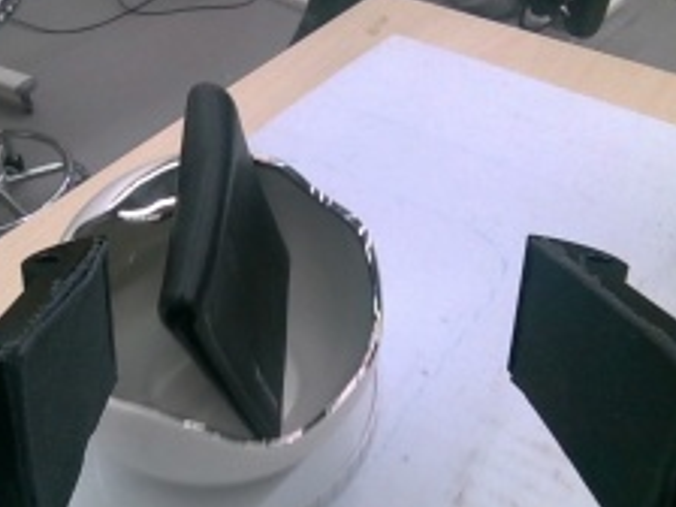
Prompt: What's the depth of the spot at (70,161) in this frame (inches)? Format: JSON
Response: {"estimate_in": 49.5}

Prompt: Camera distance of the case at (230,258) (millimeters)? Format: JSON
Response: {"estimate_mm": 213}

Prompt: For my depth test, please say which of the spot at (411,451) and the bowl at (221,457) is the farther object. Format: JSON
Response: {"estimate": "spot at (411,451)"}

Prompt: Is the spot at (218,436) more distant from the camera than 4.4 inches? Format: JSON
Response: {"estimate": true}

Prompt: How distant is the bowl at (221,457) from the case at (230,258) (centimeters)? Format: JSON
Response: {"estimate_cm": 6.9}

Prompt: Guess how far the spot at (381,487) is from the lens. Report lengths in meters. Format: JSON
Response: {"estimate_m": 0.287}

